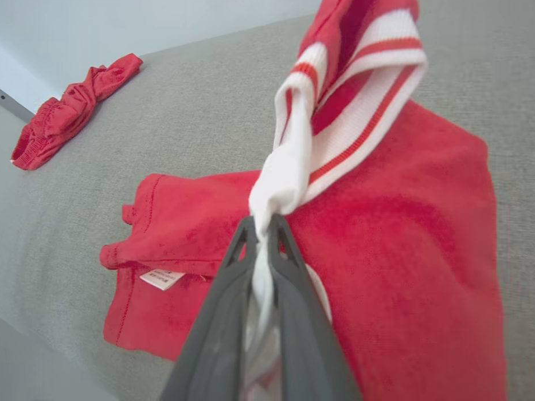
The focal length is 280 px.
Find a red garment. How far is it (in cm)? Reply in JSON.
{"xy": [61, 118], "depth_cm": 41.0}
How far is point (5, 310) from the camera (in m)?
0.340
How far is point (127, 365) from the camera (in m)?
0.231
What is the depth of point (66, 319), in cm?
28.3
